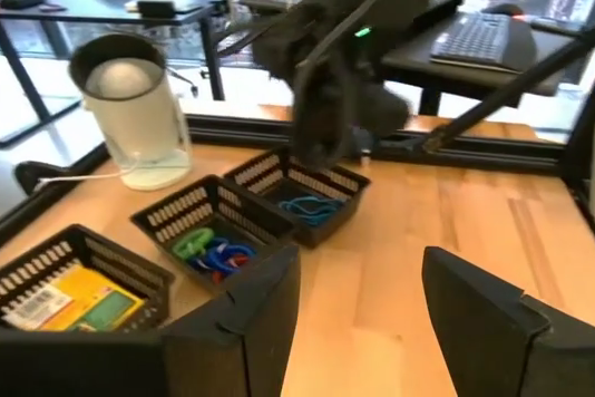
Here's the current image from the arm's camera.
i need the depth for the black slotted basket at (75, 247)
Use centimeters. No need to be exact.
38

Could you tell me how far to the left or right the black slotted basket at (75, 247) is from the fingers (centimeters)? No need to be exact. Use signs: + is right.
-28

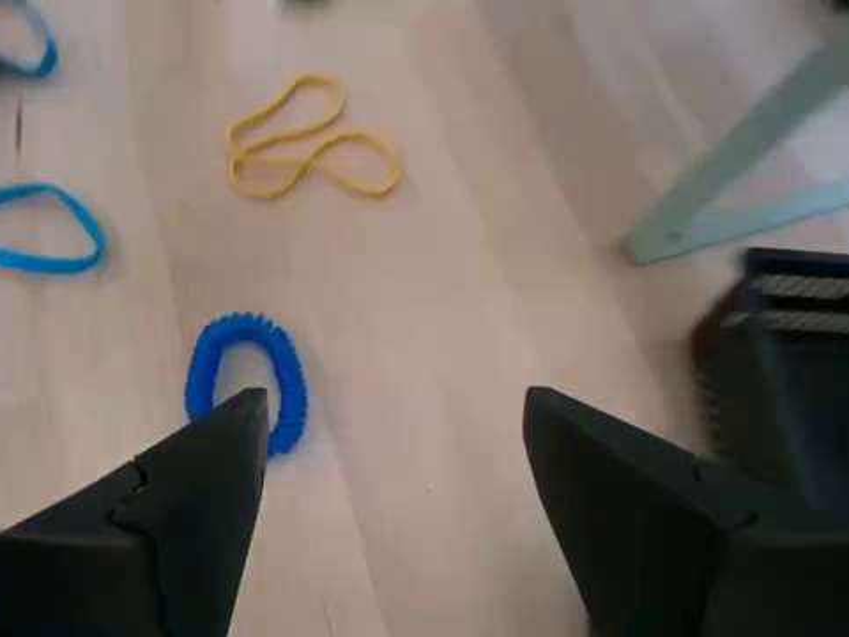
i need the depth for the black slotted basket at (805, 337)
Use centimeters. No need to be exact.
25

Could you tell me how far to the left or right the black slotted basket at (805, 337) is from the fingers (centimeters)? No need to be exact. Positive means right.
+19

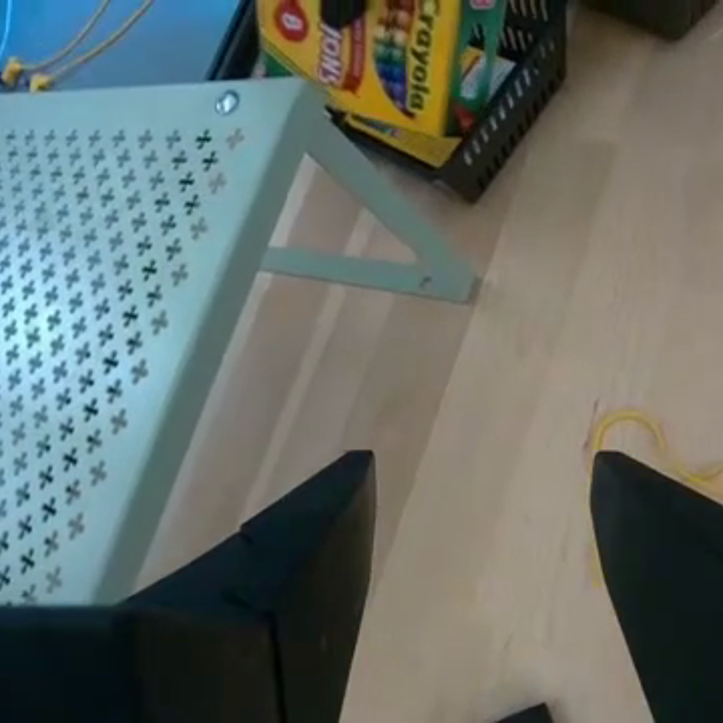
i need the depth for the black slotted basket at (533, 39)
Use centimeters. No need to be exact.
33

Could you tell me how far to the left or right the black slotted basket at (533, 39) is from the fingers (centimeters)? No need to be exact. Positive means right.
+5

